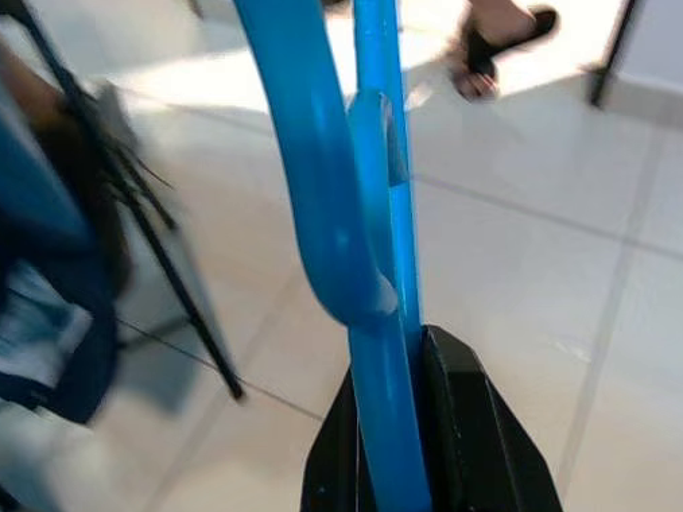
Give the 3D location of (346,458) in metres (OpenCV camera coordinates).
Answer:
(0.001, 0.025, 0.069)

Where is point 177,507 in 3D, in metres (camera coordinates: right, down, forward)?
(-0.240, 0.366, 0.798)

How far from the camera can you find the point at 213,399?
86.5 centimetres

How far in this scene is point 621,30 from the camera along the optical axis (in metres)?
0.99

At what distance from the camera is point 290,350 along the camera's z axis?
88.7 cm

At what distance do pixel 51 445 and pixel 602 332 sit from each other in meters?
0.89

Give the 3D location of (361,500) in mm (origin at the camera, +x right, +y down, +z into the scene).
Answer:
(2, 30, 66)

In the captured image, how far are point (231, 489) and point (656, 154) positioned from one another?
958 mm

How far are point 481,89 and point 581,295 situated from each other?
1.617ft

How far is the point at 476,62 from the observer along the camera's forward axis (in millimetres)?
1147

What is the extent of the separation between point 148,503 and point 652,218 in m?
0.95

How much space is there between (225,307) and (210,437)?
213 mm

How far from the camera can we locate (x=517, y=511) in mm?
64

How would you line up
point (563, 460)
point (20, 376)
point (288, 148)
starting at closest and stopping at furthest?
point (288, 148), point (20, 376), point (563, 460)

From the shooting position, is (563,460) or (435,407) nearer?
(435,407)

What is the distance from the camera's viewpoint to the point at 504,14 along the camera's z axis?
1049 millimetres

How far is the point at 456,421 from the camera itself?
0.07 metres

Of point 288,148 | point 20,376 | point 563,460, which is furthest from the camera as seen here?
point 563,460

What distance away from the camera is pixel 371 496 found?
0.07 metres

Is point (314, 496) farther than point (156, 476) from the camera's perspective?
No

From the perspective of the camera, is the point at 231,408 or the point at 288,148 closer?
the point at 288,148

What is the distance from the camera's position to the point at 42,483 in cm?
83.3

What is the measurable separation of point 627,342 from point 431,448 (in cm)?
88.9
